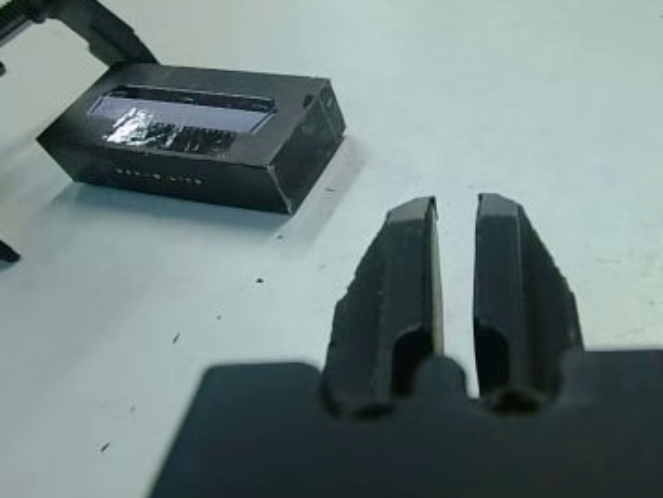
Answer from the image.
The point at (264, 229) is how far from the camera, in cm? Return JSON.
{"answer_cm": 21.8}
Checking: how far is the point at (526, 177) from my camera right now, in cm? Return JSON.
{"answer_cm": 19.5}
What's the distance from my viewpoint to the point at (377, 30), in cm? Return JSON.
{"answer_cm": 30.6}
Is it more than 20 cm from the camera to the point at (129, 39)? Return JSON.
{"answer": true}
